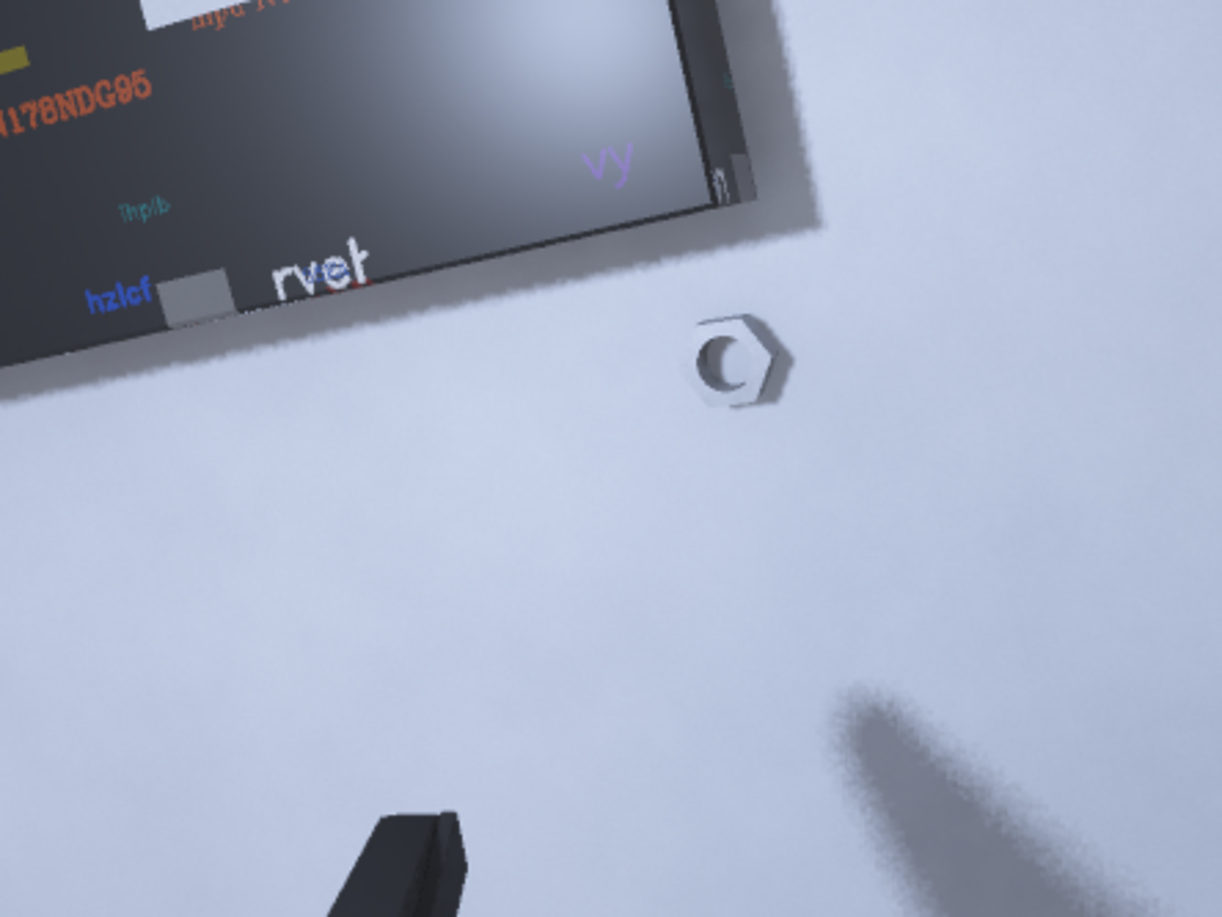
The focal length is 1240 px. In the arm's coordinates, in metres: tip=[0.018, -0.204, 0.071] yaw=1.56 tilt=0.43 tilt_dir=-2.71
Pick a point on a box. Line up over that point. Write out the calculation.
Box: pixel (271, 42)
Going straight down, the gripper lands at: (917, 571)
Error right in the picture ≈ -0.089 m
Error up in the picture ≈ 0.080 m
Picture right, in the arm's axes = (cos(yaw), sin(yaw)) = (cos(1.56), sin(1.56)) = (0.011, 1.000)
Picture up, in the arm's axes = (-sin(yaw), cos(yaw)) = (-1.000, 0.011)
Move = error right * picture right + error up * picture up = -0.089 * (0.011, 1.000) + 0.080 * (-1.000, 0.011) = (-0.081, -0.088) m
Target = tip + move = (0.018, -0.204) + (-0.081, -0.088) = (-0.063, -0.292) m
Distance to move = sqrt((-0.081)^2 + (-0.088)^2) = 0.120 m
Lined up before the move (within 0.02 m)? 0.120 >= 0.02, so no
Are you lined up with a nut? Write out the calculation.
Nut: pixel (708, 381)
Going straight down, the gripper lands at: (917, 571)
Error right in the picture ≈ -0.032 m
Error up in the picture ≈ 0.030 m
Picture right, in the arm's axes = (cos(yaw), sin(yaw)) = (cos(1.56), sin(1.56)) = (0.011, 1.000)
Picture up, in the arm's axes = (-sin(yaw), cos(yaw)) = (-1.000, 0.011)
Move = error right * picture right + error up * picture up = -0.032 * (0.011, 1.000) + 0.030 * (-1.000, 0.011) = (-0.030, -0.032) m
Target = tip + move = (0.018, -0.204) + (-0.030, -0.032) = (-0.012, -0.236) m
Distance to move = sqrt((-0.030)^2 + (-0.032)^2) = 0.044 m
Lined up (within 0.02 m)? 0.044 >= 0.02, so no
